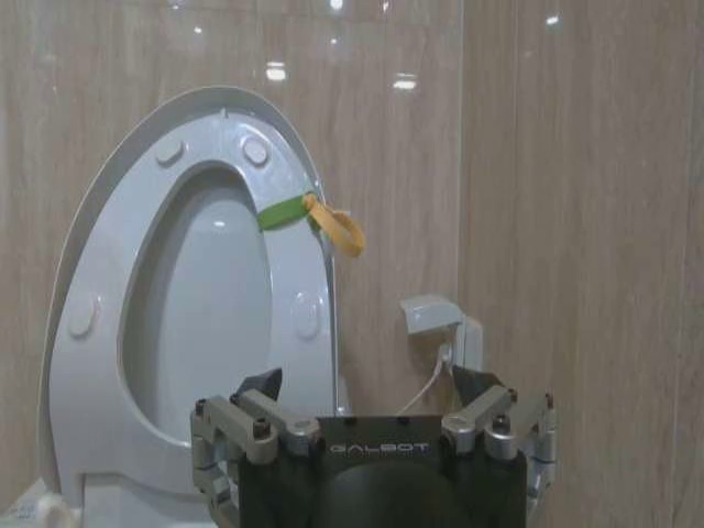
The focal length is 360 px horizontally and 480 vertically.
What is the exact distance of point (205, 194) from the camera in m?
0.563

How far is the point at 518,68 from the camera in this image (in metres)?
0.700

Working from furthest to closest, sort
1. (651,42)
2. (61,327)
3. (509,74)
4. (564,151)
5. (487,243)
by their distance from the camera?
1. (487,243)
2. (509,74)
3. (564,151)
4. (61,327)
5. (651,42)

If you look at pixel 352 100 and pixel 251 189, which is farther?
pixel 352 100

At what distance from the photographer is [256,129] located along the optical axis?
22.25 inches

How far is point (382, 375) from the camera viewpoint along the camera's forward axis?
850mm

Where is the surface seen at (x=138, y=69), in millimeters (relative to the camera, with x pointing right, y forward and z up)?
(-504, 822, 348)

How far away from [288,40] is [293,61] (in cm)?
3.9

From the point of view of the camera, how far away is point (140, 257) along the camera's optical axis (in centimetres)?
49.8

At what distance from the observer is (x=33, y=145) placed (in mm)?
801

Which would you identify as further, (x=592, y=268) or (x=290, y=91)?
(x=290, y=91)

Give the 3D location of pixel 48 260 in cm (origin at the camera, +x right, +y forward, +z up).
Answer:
(-68.9, 79.6, 1.6)

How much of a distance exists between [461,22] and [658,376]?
29.61 inches

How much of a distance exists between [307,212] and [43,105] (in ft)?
2.417

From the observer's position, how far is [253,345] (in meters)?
0.550

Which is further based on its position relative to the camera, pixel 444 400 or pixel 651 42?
pixel 444 400

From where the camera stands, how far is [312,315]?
0.477 meters

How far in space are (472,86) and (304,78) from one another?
411 mm

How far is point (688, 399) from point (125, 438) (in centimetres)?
63.7

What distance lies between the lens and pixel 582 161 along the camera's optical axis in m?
0.509

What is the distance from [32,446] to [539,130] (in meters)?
1.147

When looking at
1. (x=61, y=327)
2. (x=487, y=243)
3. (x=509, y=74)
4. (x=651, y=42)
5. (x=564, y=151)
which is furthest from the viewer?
(x=487, y=243)

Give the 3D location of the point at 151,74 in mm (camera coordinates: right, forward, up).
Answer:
(-474, 824, 341)
